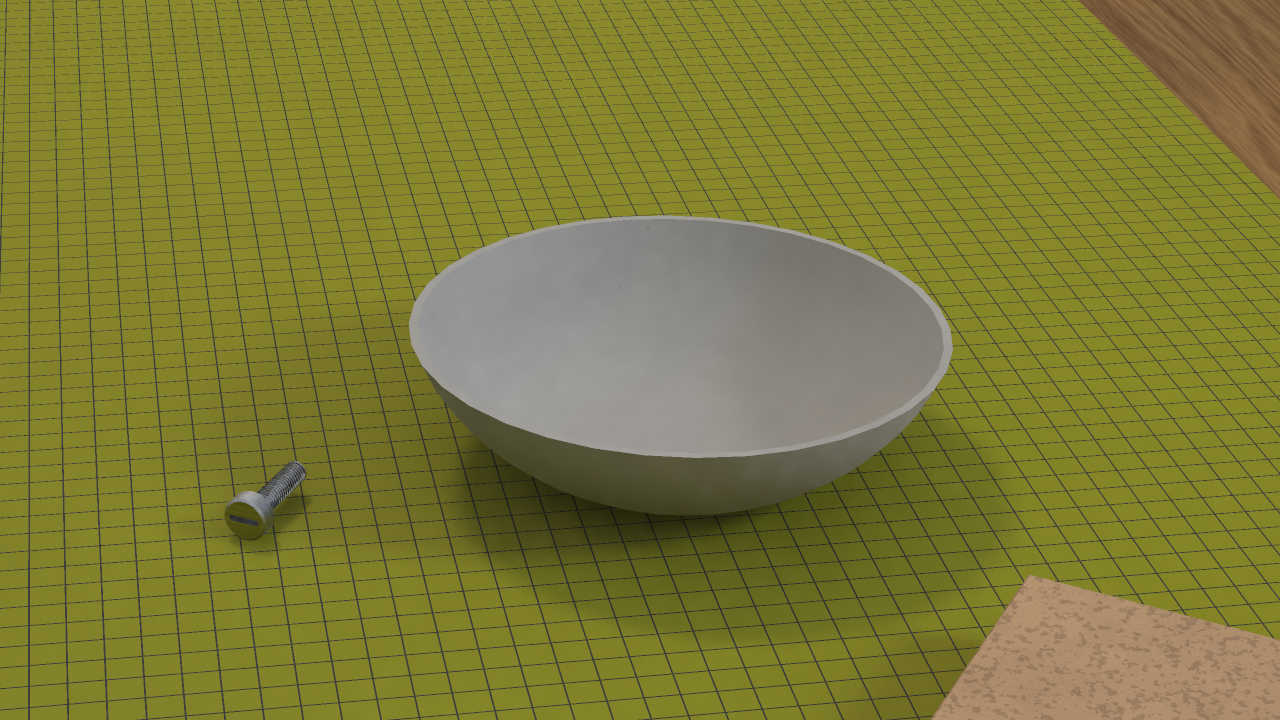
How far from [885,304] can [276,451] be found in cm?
21.8

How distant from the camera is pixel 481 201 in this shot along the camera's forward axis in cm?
111.6

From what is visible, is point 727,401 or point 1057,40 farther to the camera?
point 1057,40

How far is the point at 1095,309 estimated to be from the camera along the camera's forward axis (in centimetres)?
104.2

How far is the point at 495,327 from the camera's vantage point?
952mm

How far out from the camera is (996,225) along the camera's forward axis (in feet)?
3.643

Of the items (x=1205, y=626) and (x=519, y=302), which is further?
(x=519, y=302)

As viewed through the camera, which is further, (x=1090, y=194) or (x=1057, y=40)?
(x=1057, y=40)

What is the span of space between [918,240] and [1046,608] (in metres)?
0.321

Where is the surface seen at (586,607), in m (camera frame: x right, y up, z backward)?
(-0.017, -0.077, -0.840)

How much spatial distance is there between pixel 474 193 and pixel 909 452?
0.880 feet

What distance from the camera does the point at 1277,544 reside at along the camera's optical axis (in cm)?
88.7

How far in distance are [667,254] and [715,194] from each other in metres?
0.148

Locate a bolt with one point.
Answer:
(260, 505)

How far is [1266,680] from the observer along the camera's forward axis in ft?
2.516

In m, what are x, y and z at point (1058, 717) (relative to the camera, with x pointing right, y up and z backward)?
(0.116, -0.099, -0.747)

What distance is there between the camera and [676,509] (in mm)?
861

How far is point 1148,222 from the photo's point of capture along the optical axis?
3.668 ft
